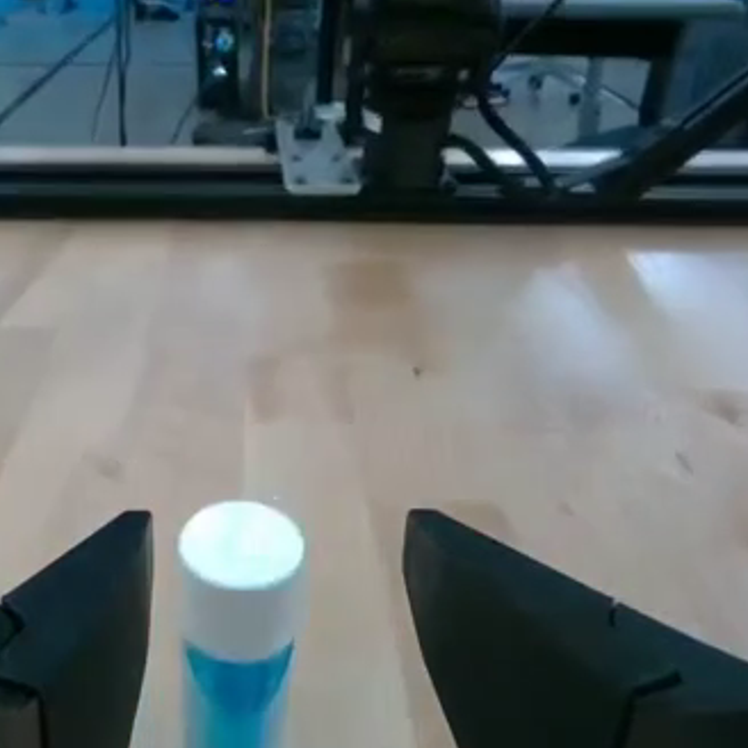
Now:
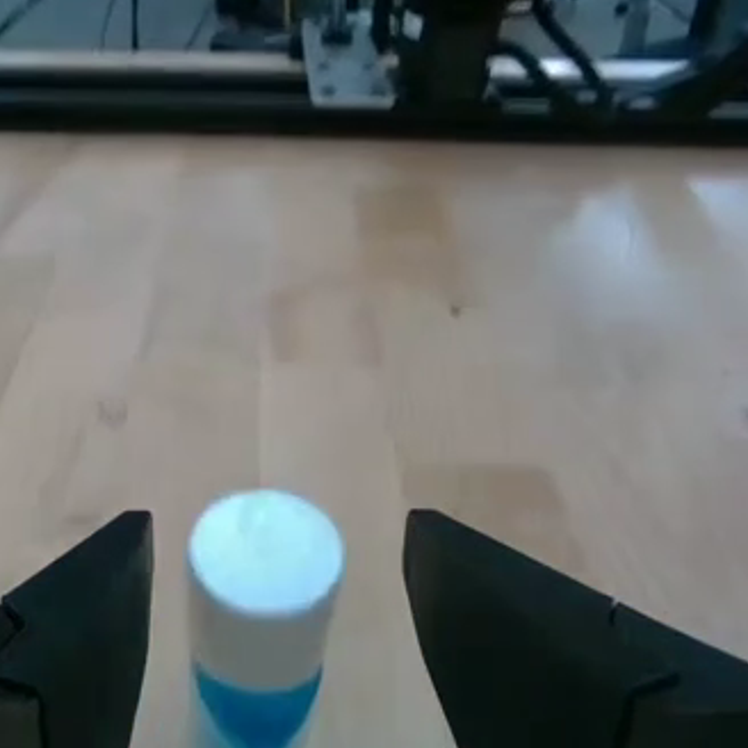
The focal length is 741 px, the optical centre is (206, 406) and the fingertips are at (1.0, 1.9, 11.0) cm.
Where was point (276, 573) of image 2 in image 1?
[254, 556]
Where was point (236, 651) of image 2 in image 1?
[217, 622]
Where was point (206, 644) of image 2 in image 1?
[192, 621]
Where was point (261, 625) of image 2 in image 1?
[239, 596]
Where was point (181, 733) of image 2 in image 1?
[175, 740]
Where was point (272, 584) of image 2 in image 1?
[250, 565]
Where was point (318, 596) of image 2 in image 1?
[285, 573]
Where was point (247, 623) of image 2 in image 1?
[227, 595]
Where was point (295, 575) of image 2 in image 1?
[270, 557]
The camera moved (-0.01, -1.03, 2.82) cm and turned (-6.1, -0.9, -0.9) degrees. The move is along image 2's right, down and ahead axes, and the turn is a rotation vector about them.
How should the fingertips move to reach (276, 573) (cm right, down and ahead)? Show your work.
Same point in image 1: (254, 556)
Lens distortion: small
Corrected for the turn = (254, 556) rotated by (6.1, 0.9, 0.9) degrees = (263, 476)
Parallax in y = 476 - 573 = -97 px
Pixels from centre = 476 - 406 = 70 px
Depth = (focal length * move down - pixels from centre * move ahead) / parallax = (741 * (-1.03) - 70 * 2.82) / (-97) = (-763.23 - 197.4) / (-97) = -960.63 / (-97) = 9.9 cm
Right of the camera = (x - centre x) * depth / focal length = (276 - 206) * 9.9 / 741 = 0.9 cm
Down from the camera = (y - centre y) * depth / focal length = (573 - 406) * 9.9 / 741 = 2.2 cm
From the fingertips = (right, down, depth) - fingertips = (0.9, 2.2, 9.9) - (1.0, 1.9, 11.0) = (-0.1, 0.3, -1.1) cm
Between the fingers? yes
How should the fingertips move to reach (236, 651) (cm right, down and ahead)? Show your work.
Same point in image 1: (217, 622)
Lens distortion: small
Corrected for the turn = (217, 622) rotated by (6.1, 0.9, 0.9) degrees = (226, 539)
Parallax in y = 539 - 651 = -112 px
Pixels from centre = 539 - 406 = 133 px
Depth = (focal length * move down - pixels from centre * move ahead) / parallax = (741 * (-1.03) - 133 * 2.82) / (-112) = (-763.23 - 375.06) / (-112) = -1138.29 / (-112) = 10.2 cm
Right of the camera = (x - centre x) * depth / focal length = (236 - 206) * 10.2 / 741 = 0.4 cm
Down from the camera = (y - centre y) * depth / focal length = (651 - 406) * 10.2 / 741 = 3.4 cm
From the fingertips = (right, down, depth) - fingertips = (0.4, 3.4, 10.2) - (1.0, 1.9, 11.0) = (-0.6, 1.5, -0.8) cm
Between the fingers? maybe
